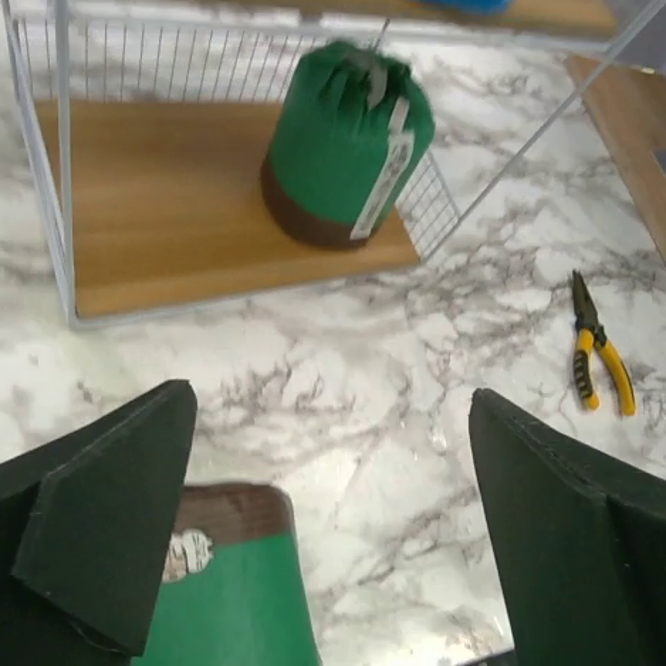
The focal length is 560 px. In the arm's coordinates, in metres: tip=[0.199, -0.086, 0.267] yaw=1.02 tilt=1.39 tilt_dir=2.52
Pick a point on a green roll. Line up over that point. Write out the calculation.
Green roll: at (352, 137)
Where the gripper would land: (221, 506)
Error right in the picture ≈ 0.055 m
Error up in the picture ≈ 0.241 m
Picture right, in the arm's axes = (cos(yaw), sin(yaw)) = (cos(1.02), sin(1.02)) = (0.523, 0.852)
Picture up, in the arm's axes = (-sin(yaw), cos(yaw)) = (-0.852, 0.523)
Move = error right × picture right + error up × picture up = 0.055 × (0.523, 0.852) + 0.241 × (-0.852, 0.523) = (-0.177, 0.173) m
New position = tip + move = (0.199, -0.086) + (-0.177, 0.173) = (0.022, 0.087) m
Length of the move = √((-0.177)² + 0.173²) = 0.248 m
Already lined up (within 0.02 m)? 0.248 ≥ 0.02, so no
